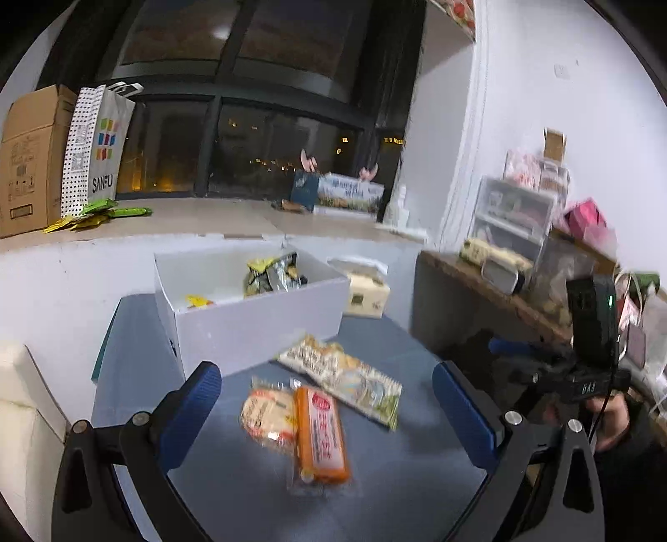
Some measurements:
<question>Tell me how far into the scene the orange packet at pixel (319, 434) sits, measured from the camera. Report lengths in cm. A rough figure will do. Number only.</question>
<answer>25</answer>
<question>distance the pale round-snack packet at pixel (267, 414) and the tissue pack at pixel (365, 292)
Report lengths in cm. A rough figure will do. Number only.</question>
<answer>33</answer>
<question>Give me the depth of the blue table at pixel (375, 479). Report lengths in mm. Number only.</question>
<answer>225</answer>
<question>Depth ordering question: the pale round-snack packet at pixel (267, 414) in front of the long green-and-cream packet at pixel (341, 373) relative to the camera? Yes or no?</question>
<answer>yes</answer>
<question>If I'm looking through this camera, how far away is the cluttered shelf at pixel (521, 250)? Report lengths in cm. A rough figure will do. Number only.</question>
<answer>72</answer>
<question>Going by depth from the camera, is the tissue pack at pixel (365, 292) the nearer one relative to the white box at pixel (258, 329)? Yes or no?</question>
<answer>no</answer>
